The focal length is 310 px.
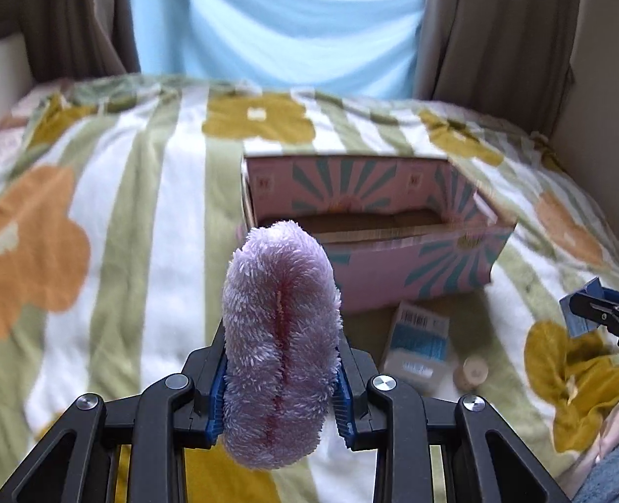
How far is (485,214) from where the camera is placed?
1.199 feet

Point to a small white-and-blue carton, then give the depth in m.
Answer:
(417, 342), 0.304 m

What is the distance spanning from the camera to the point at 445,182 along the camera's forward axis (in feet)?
1.46

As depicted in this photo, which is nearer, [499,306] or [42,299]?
[42,299]

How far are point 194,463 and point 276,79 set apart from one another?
1.17 meters

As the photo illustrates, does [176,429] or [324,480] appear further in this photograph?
[324,480]

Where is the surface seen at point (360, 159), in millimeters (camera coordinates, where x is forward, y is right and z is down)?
(402, 71, -126)

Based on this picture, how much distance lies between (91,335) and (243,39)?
3.461ft

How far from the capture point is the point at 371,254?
27.5 centimetres

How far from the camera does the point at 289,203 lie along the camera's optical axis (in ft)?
1.37

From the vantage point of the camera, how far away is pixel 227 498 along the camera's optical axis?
18.2cm

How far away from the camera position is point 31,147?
1.209ft

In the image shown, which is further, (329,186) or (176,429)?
(329,186)

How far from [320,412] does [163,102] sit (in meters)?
0.77

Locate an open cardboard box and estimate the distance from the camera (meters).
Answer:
(380, 243), 0.269 meters

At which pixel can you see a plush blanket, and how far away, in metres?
(122, 223), 0.342 metres

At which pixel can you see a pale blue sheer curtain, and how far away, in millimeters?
[281, 21], 854 millimeters

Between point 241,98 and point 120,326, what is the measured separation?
626mm

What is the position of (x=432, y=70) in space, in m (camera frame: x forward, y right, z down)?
(0.933, 0.477, -0.672)

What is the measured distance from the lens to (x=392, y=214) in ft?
1.53

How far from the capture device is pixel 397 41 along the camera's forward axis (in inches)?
37.57
